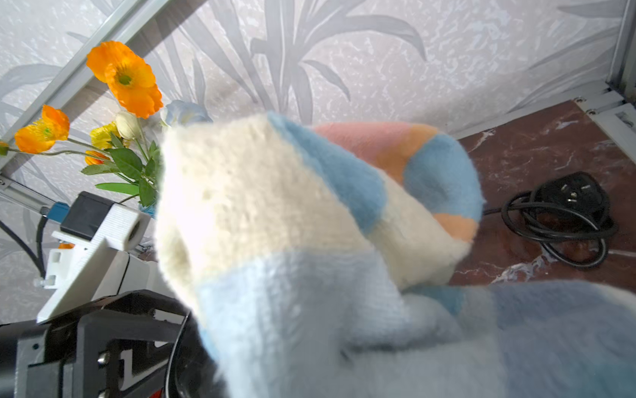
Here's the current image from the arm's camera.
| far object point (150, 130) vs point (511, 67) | Point (150, 130) |
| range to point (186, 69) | 17 in |
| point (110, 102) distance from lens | 19 in |
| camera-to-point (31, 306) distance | 26 in |
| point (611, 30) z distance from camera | 13 in |
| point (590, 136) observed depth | 13 in |
